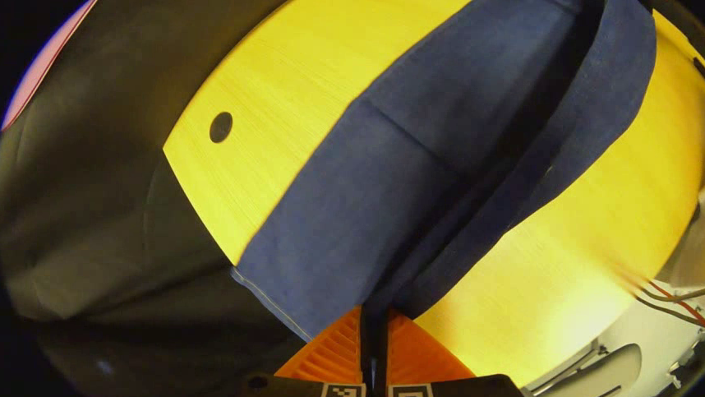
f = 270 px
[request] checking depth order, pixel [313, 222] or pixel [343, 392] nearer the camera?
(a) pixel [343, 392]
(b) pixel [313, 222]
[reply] a
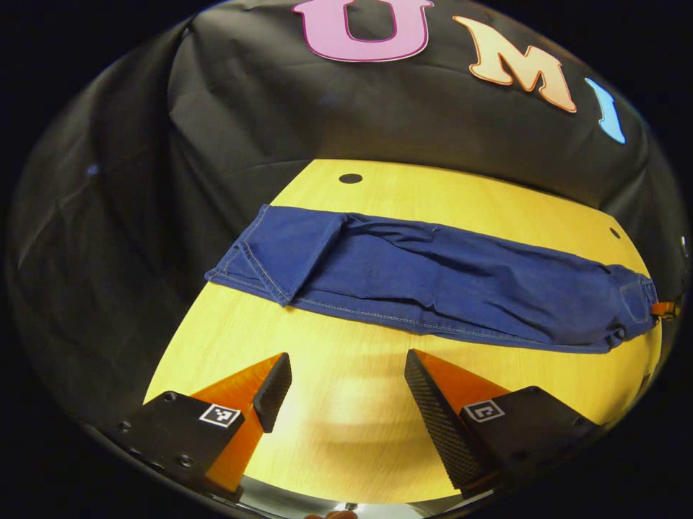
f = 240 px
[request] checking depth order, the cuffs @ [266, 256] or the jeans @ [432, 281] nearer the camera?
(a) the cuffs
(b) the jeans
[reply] b
